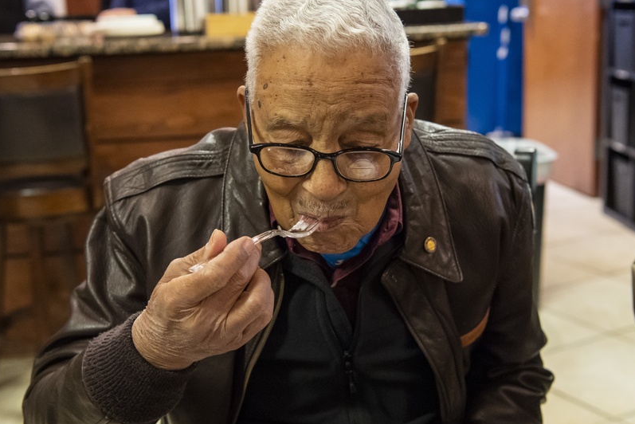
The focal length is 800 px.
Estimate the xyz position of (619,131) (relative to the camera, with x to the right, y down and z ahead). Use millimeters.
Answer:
(1823, -483, 4778)

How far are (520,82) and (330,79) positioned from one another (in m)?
6.37

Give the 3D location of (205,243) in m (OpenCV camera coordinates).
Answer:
(-0.17, 0.05, 1.19)

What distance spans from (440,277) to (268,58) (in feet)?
1.40

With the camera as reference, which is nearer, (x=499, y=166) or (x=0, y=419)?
(x=499, y=166)

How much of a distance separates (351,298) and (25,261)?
228 centimetres

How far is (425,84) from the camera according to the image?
2.50 metres

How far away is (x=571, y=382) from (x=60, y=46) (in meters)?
2.17

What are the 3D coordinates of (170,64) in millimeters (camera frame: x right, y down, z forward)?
(-538, -540, 2921)

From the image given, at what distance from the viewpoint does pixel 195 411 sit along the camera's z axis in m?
1.18

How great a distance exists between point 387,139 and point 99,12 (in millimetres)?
5087

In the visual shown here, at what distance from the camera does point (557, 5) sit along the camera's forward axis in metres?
5.42

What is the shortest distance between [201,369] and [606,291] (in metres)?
2.91

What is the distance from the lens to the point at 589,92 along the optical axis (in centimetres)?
508

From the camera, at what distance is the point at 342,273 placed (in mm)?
1175

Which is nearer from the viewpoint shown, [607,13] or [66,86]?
[66,86]

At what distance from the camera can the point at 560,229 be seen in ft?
15.2

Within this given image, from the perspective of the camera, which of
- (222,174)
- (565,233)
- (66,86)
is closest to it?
(222,174)

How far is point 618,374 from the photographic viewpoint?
113 inches

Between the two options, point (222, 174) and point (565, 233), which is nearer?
point (222, 174)

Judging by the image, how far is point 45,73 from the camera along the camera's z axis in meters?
2.49

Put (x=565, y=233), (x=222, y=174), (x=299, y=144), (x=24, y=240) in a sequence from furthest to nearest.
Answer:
1. (x=565, y=233)
2. (x=24, y=240)
3. (x=222, y=174)
4. (x=299, y=144)

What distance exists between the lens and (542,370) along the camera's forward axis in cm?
129
